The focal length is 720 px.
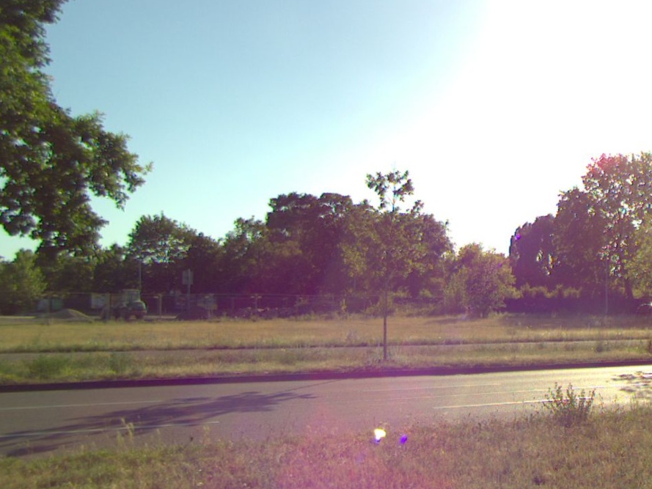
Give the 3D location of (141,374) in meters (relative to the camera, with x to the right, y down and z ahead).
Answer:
(-3.62, 2.59, 15.72)

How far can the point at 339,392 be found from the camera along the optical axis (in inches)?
515

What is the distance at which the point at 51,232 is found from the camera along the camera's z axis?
17070mm

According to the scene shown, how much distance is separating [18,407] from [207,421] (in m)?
3.73

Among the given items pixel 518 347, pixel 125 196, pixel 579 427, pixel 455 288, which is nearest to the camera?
pixel 579 427

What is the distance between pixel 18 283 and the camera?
283 ft

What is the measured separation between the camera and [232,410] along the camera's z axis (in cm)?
1073

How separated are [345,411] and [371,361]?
7.15 meters

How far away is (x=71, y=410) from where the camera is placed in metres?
11.4

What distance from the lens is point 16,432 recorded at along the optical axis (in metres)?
9.40

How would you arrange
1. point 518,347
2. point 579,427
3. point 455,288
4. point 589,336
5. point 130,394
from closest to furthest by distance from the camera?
1. point 579,427
2. point 130,394
3. point 518,347
4. point 589,336
5. point 455,288

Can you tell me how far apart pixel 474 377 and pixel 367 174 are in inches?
231

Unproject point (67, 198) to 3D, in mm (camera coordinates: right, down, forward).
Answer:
(-4937, -839, 15761)

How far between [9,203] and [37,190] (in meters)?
1.61

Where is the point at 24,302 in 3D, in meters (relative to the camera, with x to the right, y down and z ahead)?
(-32.02, 6.34, 87.71)

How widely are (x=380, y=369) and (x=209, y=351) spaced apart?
222 inches

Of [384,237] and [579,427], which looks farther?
[384,237]

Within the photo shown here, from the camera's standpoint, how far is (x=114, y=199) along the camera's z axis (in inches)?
624

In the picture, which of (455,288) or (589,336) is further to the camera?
(455,288)

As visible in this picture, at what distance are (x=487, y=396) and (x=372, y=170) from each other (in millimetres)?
8477

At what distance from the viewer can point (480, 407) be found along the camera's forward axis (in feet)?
33.8

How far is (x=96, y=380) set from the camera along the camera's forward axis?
1518 centimetres
